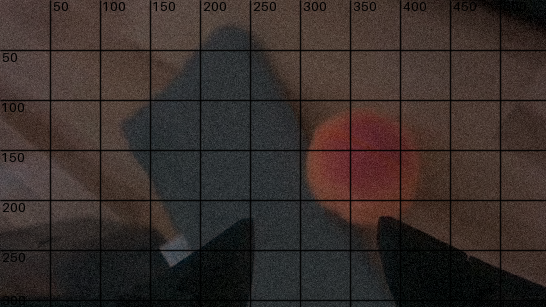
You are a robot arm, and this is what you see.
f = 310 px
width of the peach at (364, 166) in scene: 5 cm.
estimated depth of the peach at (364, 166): 13 cm.
